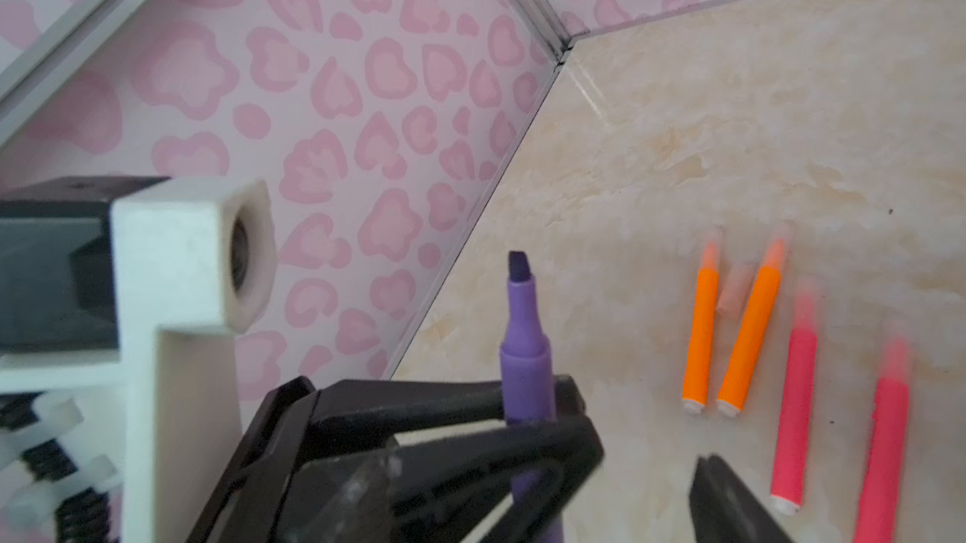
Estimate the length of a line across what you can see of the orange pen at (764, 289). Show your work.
Physical size ≈ 14.1 cm
Endpoints: (726, 415), (786, 221)
Apparent size = √((786 - 726)² + (415 - 221)²) = 203 px
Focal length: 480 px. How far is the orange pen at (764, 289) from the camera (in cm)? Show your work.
Depth = focal length × physical size / apparent size = 480 × 14.1 / 203 = 33.3 cm
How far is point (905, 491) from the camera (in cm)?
24.3
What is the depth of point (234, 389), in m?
0.14
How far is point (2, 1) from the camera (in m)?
0.39
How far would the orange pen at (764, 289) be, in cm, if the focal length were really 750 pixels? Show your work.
Depth = focal length × physical size / apparent size = 750 × 14.1 / 203 = 52.1 cm
